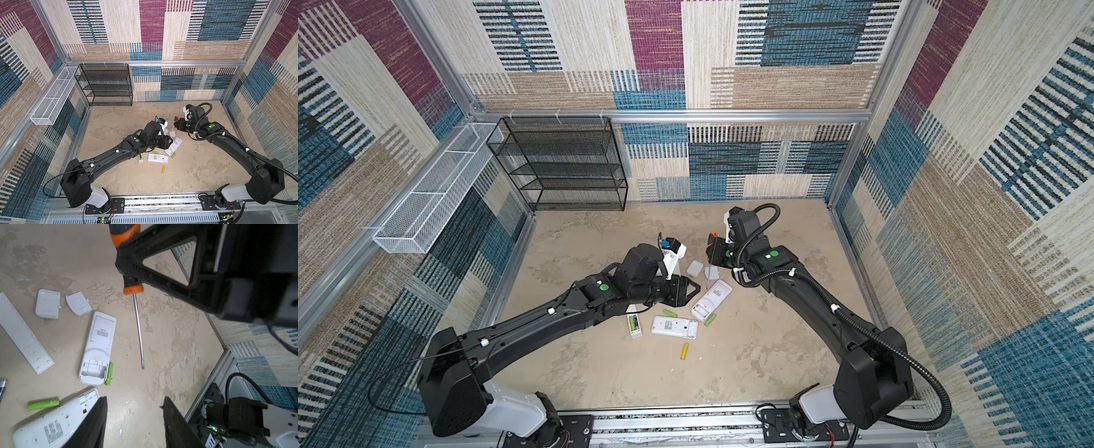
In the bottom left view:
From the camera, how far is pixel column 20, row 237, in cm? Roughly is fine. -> Approximately 23 cm.
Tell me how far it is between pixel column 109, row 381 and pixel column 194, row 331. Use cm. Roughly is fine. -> approx 36 cm
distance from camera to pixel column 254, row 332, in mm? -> 529 mm or so.
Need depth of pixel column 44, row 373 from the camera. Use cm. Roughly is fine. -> I'd estimate 21 cm.
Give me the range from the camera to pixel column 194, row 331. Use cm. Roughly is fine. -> The camera is 50 cm from pixel column 194, row 331.
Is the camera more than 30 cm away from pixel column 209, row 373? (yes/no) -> Yes.
